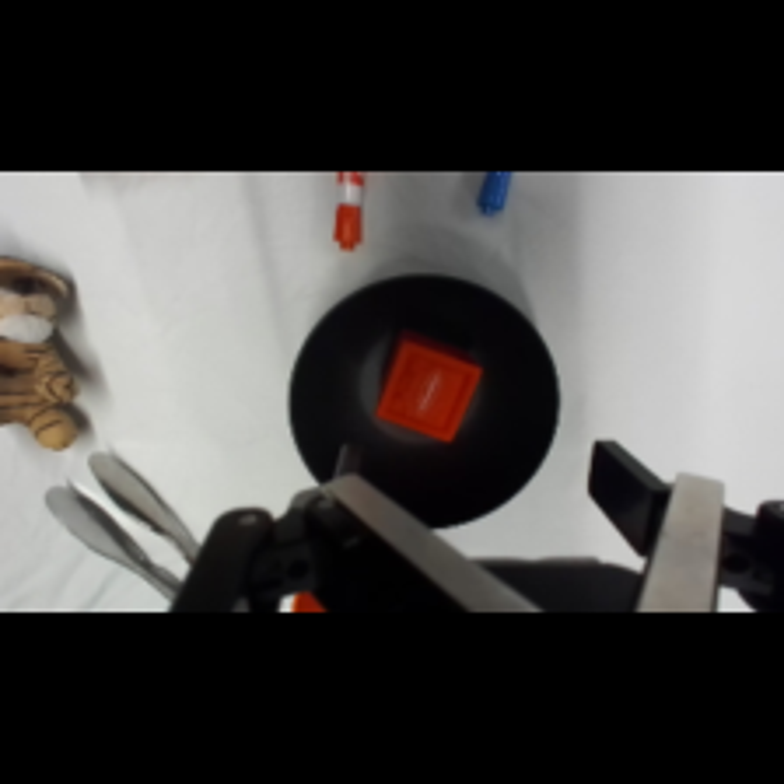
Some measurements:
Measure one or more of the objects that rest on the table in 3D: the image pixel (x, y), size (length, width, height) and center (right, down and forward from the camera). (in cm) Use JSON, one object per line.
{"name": "orange plastic object", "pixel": [348, 218], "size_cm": [2.9, 1.7, 1.6], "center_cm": [-2.8, -11.5, 29.7]}
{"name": "silver butter knife", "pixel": [113, 477], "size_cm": [11.7, 1.9, 2.8], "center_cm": [-20.4, 9.9, 35.6]}
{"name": "silver butter knife", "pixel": [71, 509], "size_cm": [13.7, 1.8, 2.8], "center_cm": [-23.7, 13.3, 36.6]}

